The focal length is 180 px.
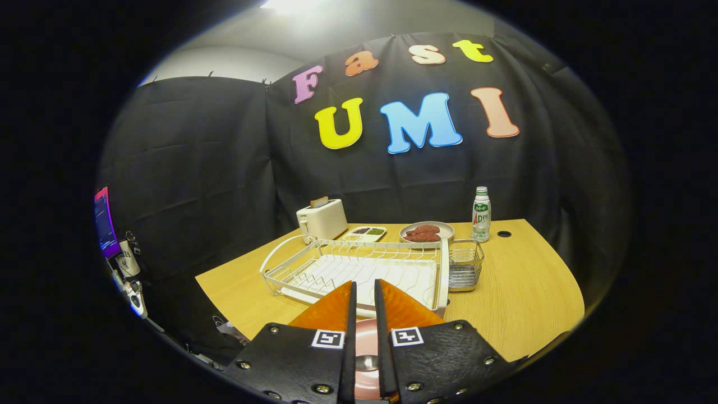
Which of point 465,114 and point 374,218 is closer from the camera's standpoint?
point 465,114

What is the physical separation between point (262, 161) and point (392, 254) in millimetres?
1116

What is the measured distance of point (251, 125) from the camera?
99.3cm

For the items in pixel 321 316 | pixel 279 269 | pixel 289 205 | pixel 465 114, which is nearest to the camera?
pixel 321 316

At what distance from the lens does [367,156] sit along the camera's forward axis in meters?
0.90

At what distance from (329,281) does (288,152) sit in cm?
99.3

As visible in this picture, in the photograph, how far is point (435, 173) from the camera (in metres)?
0.76

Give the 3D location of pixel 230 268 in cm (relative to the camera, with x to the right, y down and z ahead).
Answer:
(-57.6, 29.4, 60.2)

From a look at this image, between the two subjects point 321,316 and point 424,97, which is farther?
point 424,97

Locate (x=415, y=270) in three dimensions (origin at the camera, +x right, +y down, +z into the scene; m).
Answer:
(0.136, 0.184, 0.446)

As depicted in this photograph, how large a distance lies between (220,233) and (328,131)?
986mm

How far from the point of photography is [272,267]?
1.905 ft

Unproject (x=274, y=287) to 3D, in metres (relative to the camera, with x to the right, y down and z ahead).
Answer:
(-0.247, 0.245, 0.419)

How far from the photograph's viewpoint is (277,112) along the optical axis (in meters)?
1.03

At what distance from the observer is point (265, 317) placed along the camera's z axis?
12.10 inches

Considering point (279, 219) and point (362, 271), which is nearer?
point (362, 271)

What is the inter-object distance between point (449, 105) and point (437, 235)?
2.174 feet

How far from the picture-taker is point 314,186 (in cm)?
108.3

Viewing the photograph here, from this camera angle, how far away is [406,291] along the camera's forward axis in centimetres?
36.6

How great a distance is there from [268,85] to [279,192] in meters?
1.06

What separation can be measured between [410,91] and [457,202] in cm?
66.1

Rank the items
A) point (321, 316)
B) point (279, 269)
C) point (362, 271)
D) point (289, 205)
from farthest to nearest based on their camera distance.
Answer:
point (289, 205) > point (362, 271) > point (279, 269) > point (321, 316)

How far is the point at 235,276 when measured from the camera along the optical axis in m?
0.53
